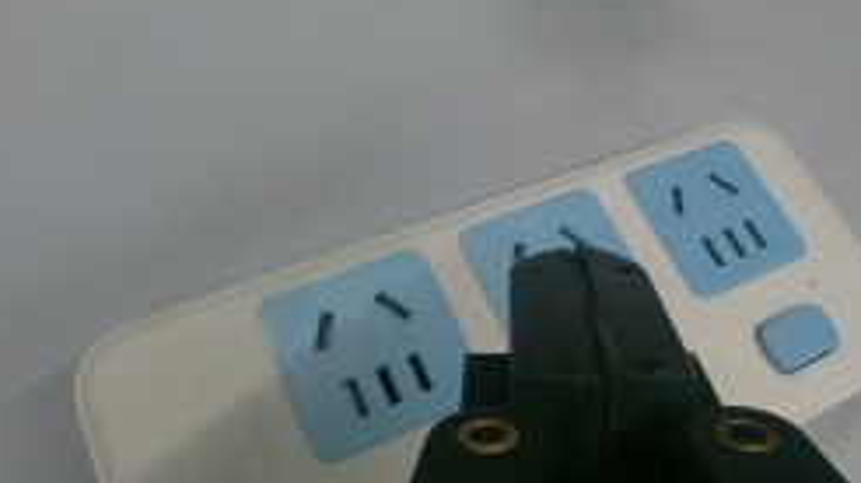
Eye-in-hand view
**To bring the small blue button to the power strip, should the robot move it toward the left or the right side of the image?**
Left

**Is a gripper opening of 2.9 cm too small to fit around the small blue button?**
Nope

